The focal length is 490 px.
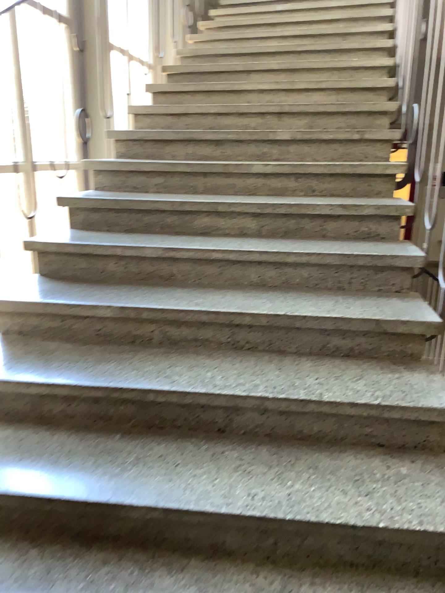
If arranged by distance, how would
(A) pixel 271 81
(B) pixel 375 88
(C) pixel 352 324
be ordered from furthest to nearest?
1. (A) pixel 271 81
2. (B) pixel 375 88
3. (C) pixel 352 324

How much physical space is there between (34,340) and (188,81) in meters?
2.31

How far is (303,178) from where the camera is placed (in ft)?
8.14

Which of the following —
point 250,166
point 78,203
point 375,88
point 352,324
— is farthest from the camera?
point 375,88

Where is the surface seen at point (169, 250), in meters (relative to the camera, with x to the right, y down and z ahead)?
(-0.21, -0.16, 1.99)

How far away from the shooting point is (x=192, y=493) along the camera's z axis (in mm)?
1254

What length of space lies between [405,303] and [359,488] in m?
0.75

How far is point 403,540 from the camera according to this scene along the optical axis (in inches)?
46.0

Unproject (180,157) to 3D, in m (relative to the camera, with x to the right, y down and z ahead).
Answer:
(-0.22, -0.71, 2.62)

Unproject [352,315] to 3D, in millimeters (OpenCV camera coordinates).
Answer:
(445, 85, 1677)

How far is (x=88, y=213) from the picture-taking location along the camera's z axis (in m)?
2.30

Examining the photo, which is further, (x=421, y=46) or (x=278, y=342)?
(x=421, y=46)

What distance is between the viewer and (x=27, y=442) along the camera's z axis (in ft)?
4.83

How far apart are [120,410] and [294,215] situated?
1.16 meters

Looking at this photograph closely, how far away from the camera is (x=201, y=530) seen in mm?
1229

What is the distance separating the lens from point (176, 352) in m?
1.73

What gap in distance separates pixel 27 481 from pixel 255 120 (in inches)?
90.3

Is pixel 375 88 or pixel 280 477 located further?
pixel 375 88

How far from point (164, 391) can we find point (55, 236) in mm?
1106

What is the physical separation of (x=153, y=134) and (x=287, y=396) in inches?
76.6

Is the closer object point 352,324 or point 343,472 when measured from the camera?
point 343,472

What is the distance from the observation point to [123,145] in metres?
2.78

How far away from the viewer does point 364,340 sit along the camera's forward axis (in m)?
1.66
